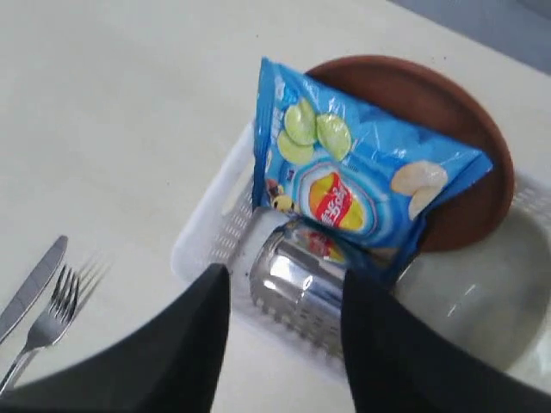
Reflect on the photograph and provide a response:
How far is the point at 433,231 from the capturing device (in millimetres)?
274

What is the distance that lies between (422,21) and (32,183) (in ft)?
1.177

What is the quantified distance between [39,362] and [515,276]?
0.358 m

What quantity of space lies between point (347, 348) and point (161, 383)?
2.46 inches

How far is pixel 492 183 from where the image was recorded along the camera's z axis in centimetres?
22.3

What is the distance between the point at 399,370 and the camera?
70 mm

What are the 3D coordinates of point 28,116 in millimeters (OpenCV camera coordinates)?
(-222, -66, 387)

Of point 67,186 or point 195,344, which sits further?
point 67,186

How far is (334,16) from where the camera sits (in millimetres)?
370

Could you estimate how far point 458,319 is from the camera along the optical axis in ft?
0.976

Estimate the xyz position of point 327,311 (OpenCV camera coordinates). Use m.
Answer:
(0.032, 0.075, 0.261)

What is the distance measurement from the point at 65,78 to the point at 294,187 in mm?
261

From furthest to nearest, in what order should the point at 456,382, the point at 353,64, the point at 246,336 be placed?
the point at 246,336 > the point at 353,64 > the point at 456,382

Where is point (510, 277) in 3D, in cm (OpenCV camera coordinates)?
(16.5, 6.1, 30.0)

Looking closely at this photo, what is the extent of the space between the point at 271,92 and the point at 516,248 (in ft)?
0.687

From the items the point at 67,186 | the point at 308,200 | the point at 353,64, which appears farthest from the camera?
the point at 67,186

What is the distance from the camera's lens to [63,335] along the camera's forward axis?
0.332 m

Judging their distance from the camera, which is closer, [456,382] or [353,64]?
[456,382]

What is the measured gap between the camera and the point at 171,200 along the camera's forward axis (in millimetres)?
348

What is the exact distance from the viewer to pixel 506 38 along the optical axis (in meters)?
0.356

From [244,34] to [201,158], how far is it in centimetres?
11.9

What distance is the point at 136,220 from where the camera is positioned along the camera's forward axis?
0.348 metres

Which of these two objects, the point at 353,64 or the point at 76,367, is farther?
the point at 353,64
